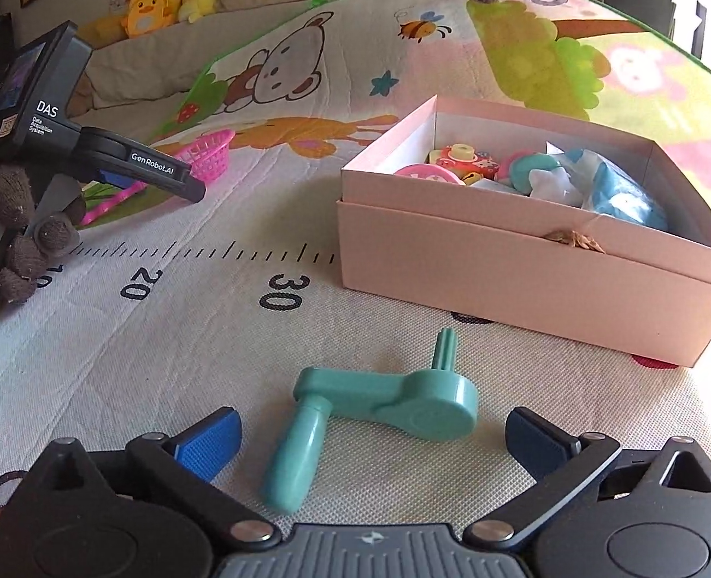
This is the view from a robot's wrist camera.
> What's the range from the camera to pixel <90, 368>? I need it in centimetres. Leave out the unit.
18.0
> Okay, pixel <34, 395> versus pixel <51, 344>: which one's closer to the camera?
pixel <34, 395>
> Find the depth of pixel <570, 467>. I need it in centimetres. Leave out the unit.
7.0
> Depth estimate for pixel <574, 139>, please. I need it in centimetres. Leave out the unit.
28.7
